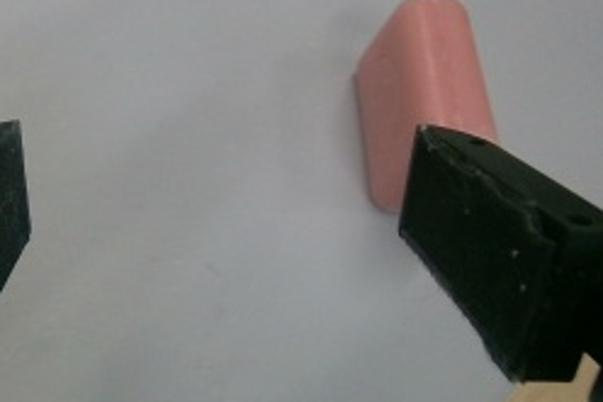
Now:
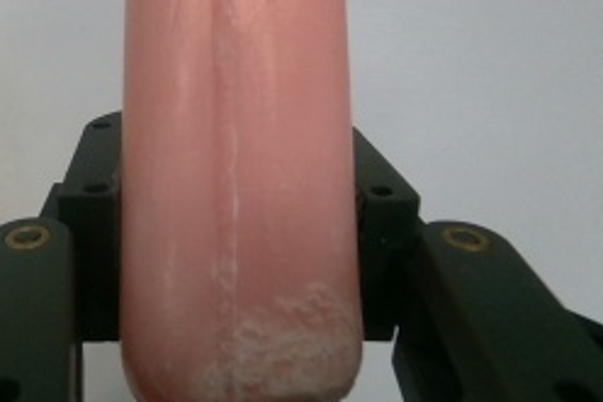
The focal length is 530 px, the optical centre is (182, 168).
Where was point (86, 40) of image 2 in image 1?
[33, 39]
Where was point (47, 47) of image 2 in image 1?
[1, 45]
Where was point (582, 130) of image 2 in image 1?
hidden
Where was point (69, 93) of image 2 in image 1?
[18, 79]
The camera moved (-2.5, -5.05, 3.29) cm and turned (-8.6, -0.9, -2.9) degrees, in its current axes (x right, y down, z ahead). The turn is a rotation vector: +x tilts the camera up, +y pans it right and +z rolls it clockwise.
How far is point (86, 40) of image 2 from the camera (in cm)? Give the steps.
Same point in image 1: (33, 39)
Lens distortion: small
Corrected for the turn = (33, 39) rotated by (8.6, 0.9, 2.9) degrees = (44, -56)
Parallax in y = -56 - 40 = -96 px
Pixels from centre = -56 - 168 = -224 px
Depth = (focal length × move down - pixels from centre × move ahead) / parallax = (530 × (-5.05) - (-224) × 3.29) / (-96) = (-2676.5 - (-736.96)) / (-96) = -1939.54 / (-96) = 20.2 cm
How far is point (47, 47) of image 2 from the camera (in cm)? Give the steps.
Same point in image 1: (1, 45)
Lens distortion: small
Corrected for the turn = (1, 45) rotated by (8.6, 0.9, 2.9) degrees = (10, -51)
Parallax in y = -51 - 47 = -98 px
Pixels from centre = -51 - 168 = -219 px
Depth = (focal length × move down - pixels from centre × move ahead) / parallax = (530 × (-5.05) - (-219) × 3.29) / (-98) = (-2676.5 - (-720.51)) / (-98) = -1955.99 / (-98) = 20.0 cm
